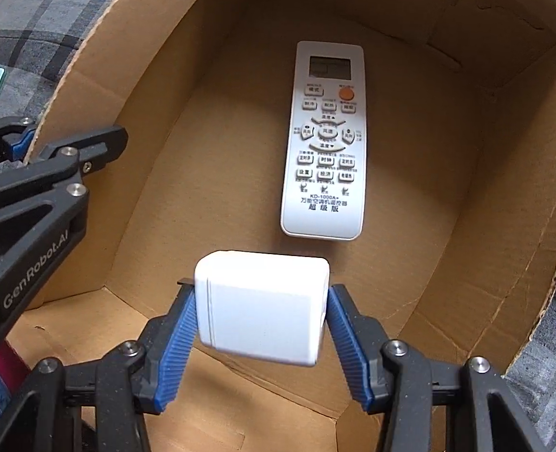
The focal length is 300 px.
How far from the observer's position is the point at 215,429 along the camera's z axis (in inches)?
5.22

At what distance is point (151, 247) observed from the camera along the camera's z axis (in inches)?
8.05

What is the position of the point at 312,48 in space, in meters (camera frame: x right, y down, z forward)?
(0.025, -0.122, 0.177)

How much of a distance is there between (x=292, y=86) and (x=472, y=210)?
149 mm

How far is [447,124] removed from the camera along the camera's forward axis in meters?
0.179

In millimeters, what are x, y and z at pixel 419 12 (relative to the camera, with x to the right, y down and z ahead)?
(99, -142, 144)

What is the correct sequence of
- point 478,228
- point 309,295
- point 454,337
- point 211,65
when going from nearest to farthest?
point 309,295, point 454,337, point 478,228, point 211,65

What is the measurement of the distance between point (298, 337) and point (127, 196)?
6.09 inches

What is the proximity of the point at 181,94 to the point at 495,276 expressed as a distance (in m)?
0.221

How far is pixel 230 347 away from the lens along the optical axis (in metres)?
0.107

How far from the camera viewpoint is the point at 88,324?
15.8 cm

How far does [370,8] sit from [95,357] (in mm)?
292

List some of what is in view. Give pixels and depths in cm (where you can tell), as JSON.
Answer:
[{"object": "open cardboard box", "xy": [523, 217]}, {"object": "white remote control", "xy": [325, 140], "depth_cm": 16.8}, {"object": "white charger block", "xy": [260, 306], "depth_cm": 10.4}]

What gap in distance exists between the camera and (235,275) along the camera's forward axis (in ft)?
0.348

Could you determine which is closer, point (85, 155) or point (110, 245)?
point (85, 155)

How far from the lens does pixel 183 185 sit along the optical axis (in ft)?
0.656

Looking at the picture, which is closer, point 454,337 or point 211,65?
point 454,337

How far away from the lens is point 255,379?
0.649 ft
